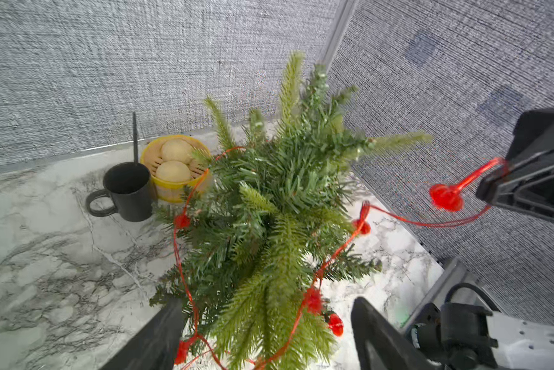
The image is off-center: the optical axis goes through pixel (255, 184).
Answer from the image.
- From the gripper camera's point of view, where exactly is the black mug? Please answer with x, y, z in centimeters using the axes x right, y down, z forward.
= (-28.4, -2.1, 43.4)
